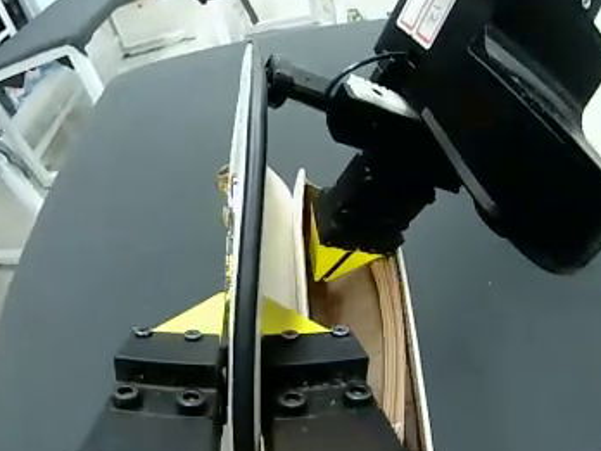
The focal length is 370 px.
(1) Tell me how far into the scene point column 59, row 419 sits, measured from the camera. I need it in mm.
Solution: It's 264 millimetres away.
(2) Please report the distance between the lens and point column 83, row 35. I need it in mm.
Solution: That's 1072 millimetres.
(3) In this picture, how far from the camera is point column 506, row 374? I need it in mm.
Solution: Maybe 258 millimetres.
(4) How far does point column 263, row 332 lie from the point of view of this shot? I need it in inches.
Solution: It's roughly 3.7 inches from the lens.
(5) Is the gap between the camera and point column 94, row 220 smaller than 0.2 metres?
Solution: no
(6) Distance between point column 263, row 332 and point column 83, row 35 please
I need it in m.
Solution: They're about 1.466 metres apart.
